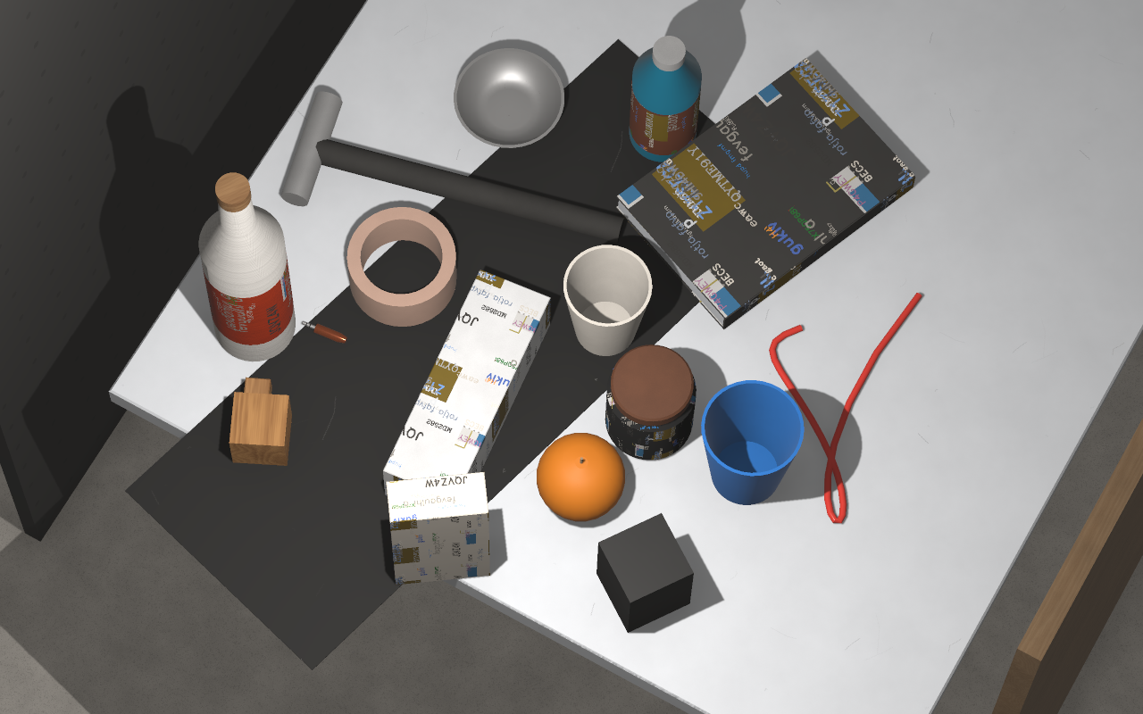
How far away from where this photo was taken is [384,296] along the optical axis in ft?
11.604

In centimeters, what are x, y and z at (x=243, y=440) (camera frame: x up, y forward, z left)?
(-7.6, 347.9, 29.7)

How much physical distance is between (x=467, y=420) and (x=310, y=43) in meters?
0.814

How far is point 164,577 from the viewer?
13.511 ft

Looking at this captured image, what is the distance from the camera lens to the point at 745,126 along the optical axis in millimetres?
3632

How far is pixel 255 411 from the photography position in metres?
3.490

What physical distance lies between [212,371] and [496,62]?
0.407m

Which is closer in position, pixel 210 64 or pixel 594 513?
pixel 594 513

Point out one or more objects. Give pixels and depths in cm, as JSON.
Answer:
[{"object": "jar", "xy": [650, 402], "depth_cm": 344.8}]

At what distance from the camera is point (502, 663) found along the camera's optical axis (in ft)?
13.406

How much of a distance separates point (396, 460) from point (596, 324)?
0.219 metres

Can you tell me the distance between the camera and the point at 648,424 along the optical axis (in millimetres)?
3451

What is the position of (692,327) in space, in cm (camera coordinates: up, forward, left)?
(2.7, 358.2, -11.3)

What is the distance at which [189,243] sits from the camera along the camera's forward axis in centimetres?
410.5

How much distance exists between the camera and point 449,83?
3.676 meters

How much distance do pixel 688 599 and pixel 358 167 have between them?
0.524 m

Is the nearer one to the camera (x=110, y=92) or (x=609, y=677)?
(x=110, y=92)
